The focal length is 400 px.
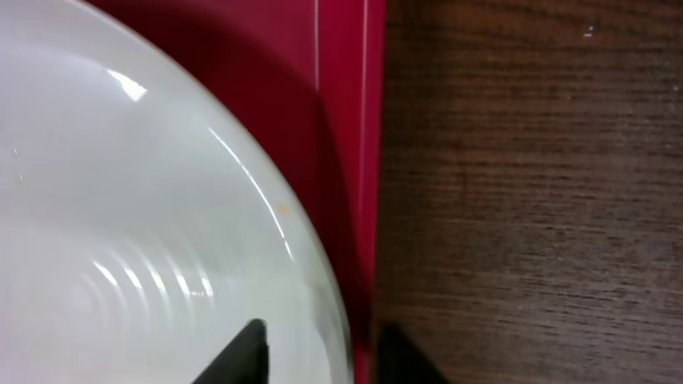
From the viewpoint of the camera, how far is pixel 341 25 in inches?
3.56

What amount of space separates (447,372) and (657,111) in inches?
3.53

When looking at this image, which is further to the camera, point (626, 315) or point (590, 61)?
point (626, 315)

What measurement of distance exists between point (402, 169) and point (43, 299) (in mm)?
113

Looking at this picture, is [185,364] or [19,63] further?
[185,364]

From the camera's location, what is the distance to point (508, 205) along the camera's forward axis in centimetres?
10.5

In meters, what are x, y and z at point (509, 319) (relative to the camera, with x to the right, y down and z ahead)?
(0.048, 0.036, 0.117)

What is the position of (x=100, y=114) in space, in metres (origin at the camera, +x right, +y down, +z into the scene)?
(-0.059, -0.019, 0.095)

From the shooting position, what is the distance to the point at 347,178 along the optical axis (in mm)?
101

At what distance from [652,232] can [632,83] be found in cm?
3.9

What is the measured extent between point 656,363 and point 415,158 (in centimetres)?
9.3

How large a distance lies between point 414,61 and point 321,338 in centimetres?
7.4

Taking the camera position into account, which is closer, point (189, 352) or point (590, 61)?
point (590, 61)

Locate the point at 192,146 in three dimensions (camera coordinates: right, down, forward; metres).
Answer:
(-0.036, -0.011, 0.096)

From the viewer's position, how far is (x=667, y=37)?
0.090 metres

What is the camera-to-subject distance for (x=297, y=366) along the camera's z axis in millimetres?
110

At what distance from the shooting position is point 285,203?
0.097 m

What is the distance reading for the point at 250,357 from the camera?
0.074 m

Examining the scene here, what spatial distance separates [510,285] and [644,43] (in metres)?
0.066

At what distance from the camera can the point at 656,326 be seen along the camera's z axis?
0.114 meters

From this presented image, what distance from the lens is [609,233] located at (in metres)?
0.106
